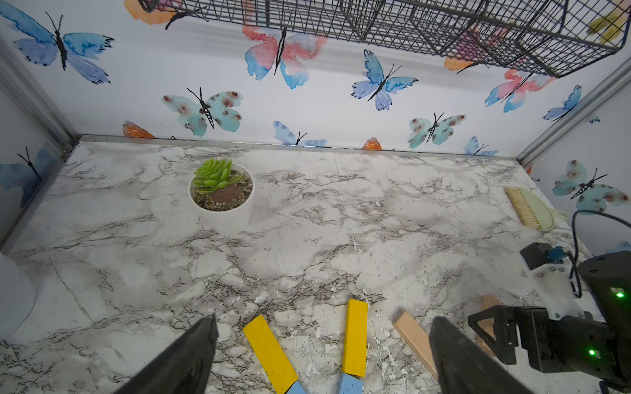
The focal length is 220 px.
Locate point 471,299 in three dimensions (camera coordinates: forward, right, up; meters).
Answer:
(0.399, 0.277, -0.167)

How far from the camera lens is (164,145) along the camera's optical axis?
1.497ft

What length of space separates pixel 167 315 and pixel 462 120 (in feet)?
2.397

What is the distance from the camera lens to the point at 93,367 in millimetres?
262

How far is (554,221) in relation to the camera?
0.542m

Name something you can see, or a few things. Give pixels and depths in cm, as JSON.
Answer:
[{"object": "succulent pot", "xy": [222, 194], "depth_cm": 32.4}, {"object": "yellow bars", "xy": [269, 352], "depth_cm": 29.1}]

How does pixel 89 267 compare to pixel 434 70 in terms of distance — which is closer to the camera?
pixel 89 267

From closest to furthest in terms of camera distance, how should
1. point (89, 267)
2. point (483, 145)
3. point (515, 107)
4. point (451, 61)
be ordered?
point (89, 267) → point (451, 61) → point (515, 107) → point (483, 145)

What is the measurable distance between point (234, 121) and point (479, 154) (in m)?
0.711

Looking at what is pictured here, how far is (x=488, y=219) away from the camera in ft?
1.692

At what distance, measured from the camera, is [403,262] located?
41.4cm

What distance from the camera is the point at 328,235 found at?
416mm

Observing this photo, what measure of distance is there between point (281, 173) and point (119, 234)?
0.943ft

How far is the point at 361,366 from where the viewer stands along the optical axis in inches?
11.85

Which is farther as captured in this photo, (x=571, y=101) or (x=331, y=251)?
(x=571, y=101)

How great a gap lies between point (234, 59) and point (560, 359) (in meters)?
0.605

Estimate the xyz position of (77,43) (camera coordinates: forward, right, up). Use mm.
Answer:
(347, -378, 232)

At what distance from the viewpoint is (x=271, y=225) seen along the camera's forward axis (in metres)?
0.404
